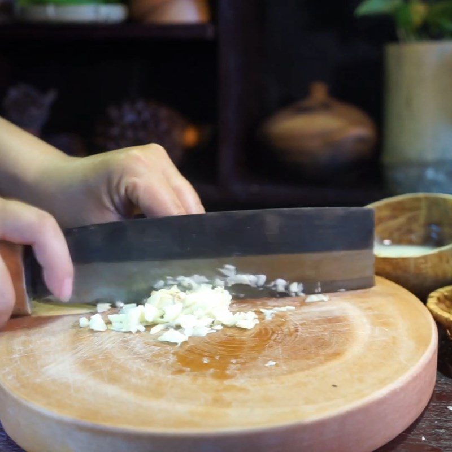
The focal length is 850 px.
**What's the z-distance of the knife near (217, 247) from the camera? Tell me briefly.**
About 51.1 centimetres.

